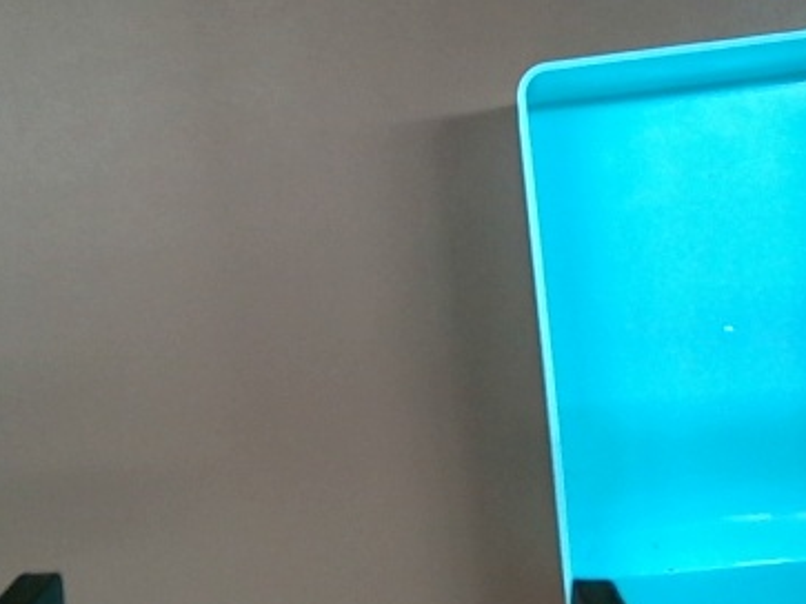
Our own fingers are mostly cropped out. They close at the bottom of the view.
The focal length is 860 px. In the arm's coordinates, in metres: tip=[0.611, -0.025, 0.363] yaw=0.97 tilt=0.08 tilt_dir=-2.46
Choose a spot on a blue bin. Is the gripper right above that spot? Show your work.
Blue bin: pixel (789, 227)
Spot straight below the gripper: (402, 326)
Offset right in the image ≈ 0.229 m
Offset up in the image ≈ 0.058 m
Image right, in the arm's axes = (cos(yaw), sin(yaw)) = (cos(0.97), sin(0.97)) = (0.565, 0.825)
Image up, in the arm's axes = (-sin(yaw), cos(yaw)) = (-0.825, 0.565)
Move = offset right · image right + offset up · image up = 0.229 · (0.565, 0.825) + 0.058 · (-0.825, 0.565) = (0.082, 0.222) m
Goal = tip + move = (0.611, -0.025) + (0.082, 0.222) = (0.693, 0.197) m
Length of the move = √(0.082² + 0.222²) = 0.237 m
Lined up (within 0.02 m)? 0.237 ≥ 0.02, so no
